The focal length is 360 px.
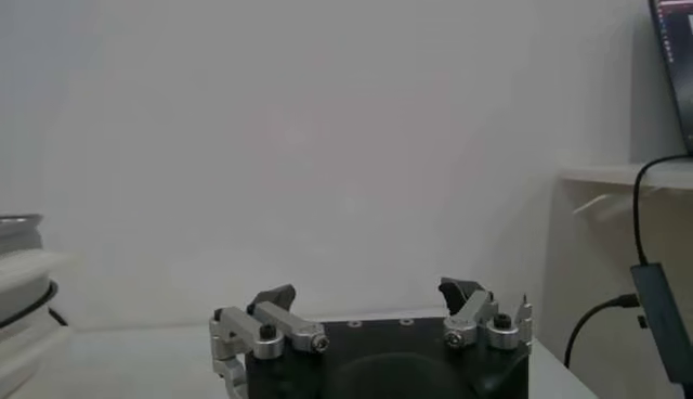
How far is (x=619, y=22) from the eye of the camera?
602 mm

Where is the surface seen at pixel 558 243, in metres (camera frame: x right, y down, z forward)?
(0.377, 0.072, 0.648)

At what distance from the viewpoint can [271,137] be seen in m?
0.579

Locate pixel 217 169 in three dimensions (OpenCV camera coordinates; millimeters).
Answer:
(-216, -55, 579)

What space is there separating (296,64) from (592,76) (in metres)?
0.505

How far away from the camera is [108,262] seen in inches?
23.12

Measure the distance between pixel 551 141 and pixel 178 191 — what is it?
63.7cm

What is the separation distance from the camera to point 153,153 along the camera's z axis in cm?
56.8

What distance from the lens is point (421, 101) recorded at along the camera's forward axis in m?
0.592

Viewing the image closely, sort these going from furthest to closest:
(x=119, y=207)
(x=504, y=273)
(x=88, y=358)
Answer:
(x=504, y=273) > (x=119, y=207) > (x=88, y=358)

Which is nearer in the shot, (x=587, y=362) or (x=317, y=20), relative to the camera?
(x=317, y=20)

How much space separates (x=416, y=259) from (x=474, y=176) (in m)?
0.176

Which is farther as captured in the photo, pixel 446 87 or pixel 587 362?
pixel 587 362

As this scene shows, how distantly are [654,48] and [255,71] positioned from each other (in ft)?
2.229

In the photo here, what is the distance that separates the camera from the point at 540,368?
17.11 inches

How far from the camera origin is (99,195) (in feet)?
1.873

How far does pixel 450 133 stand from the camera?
0.604 m

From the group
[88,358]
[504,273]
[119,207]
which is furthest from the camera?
[504,273]

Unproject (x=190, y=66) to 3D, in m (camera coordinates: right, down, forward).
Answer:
(-0.249, -0.212, 0.554)

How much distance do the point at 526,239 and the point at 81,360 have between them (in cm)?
73.5

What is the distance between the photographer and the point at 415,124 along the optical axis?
596 millimetres

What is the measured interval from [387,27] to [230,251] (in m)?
0.444

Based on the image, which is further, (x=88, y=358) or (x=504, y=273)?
(x=504, y=273)
